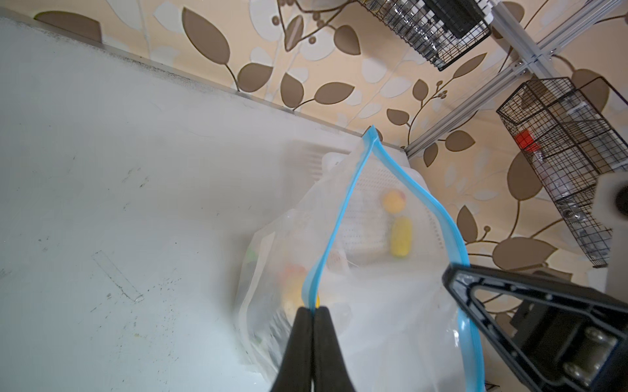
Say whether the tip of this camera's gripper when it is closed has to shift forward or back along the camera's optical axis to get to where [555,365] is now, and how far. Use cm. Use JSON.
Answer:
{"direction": "forward", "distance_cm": 2.5}

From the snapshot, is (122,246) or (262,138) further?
(262,138)

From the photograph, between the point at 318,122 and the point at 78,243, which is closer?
the point at 78,243

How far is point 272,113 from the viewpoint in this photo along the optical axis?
23.52 inches

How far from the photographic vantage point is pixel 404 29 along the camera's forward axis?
1.162 feet

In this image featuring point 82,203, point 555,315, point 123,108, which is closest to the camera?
point 555,315

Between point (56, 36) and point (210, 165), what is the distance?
13.76 inches

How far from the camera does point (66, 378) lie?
9.93 inches

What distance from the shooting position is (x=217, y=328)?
0.340 metres

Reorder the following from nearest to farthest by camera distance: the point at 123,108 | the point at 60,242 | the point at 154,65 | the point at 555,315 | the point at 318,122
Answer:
the point at 555,315 → the point at 60,242 → the point at 123,108 → the point at 154,65 → the point at 318,122

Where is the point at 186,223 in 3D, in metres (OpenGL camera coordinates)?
(-0.221, -0.046, -0.380)

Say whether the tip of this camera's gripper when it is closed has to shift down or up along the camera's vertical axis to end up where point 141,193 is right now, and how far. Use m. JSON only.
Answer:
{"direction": "up", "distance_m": 0.055}

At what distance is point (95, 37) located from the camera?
1.483 feet

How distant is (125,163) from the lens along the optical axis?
1.226 ft

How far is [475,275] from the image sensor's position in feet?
0.442

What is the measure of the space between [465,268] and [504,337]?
0.039 metres

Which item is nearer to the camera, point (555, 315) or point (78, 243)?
point (555, 315)

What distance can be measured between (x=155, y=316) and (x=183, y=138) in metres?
0.304

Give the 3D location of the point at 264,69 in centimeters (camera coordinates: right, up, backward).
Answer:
(-12.5, 29.9, -55.4)

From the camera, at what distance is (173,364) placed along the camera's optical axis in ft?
0.984

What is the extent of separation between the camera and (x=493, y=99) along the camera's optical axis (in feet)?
2.229

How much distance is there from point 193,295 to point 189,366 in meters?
0.087

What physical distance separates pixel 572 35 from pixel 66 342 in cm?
109.7

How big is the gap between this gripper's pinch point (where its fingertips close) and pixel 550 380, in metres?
0.135

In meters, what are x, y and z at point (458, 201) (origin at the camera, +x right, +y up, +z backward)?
(0.487, -0.017, -0.732)

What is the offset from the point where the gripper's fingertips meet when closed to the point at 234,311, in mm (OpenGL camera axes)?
(-129, -127, -267)

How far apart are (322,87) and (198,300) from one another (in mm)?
558
